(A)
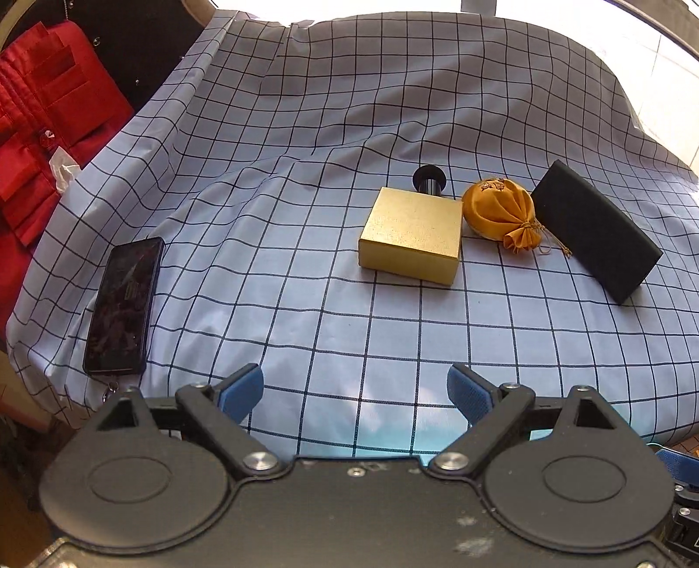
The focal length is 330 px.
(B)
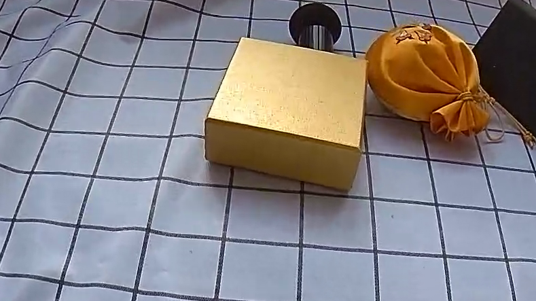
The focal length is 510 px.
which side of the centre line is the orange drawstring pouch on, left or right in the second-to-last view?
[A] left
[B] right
[B]
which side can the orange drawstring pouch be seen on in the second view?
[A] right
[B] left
[A]
